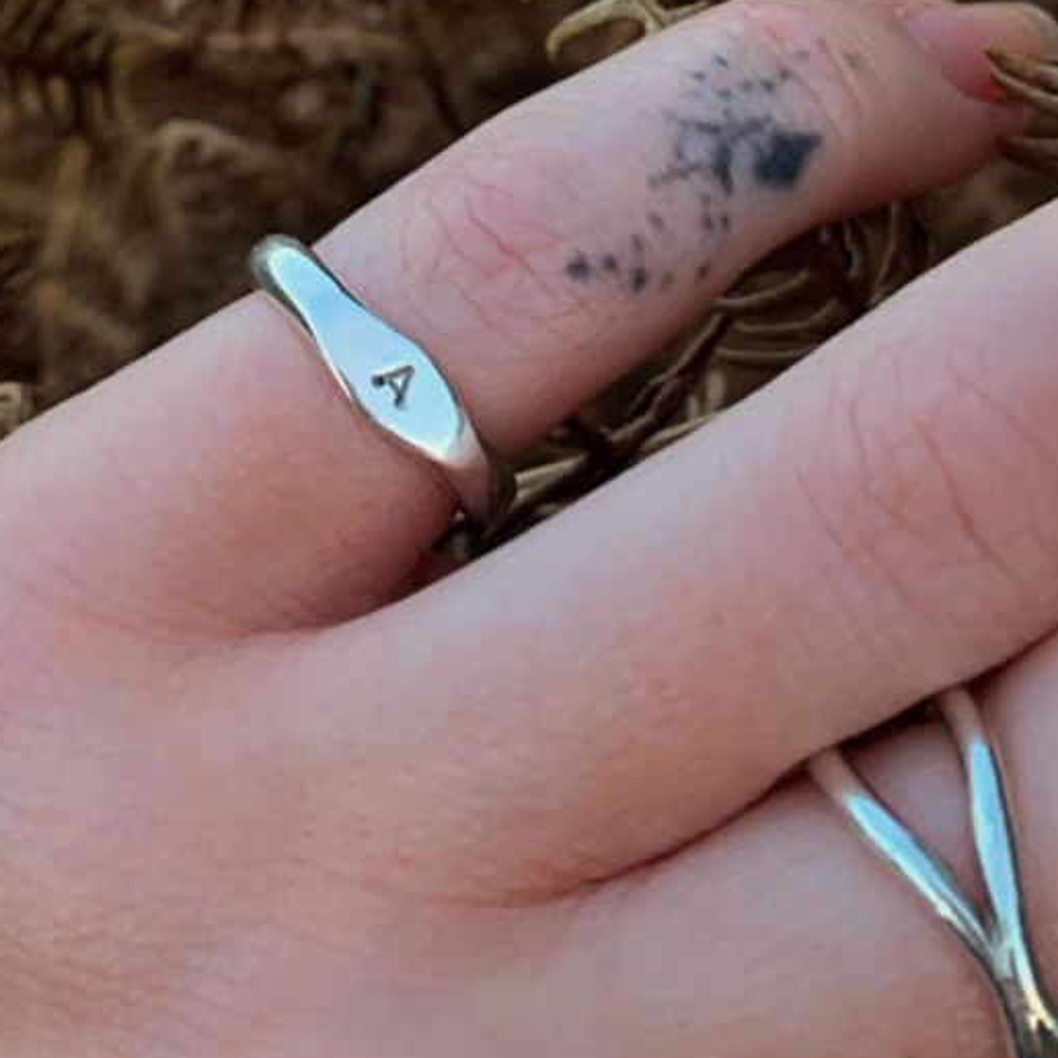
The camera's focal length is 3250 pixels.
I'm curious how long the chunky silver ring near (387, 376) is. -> 0.019 metres
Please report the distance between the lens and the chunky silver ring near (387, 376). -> 0.171 metres
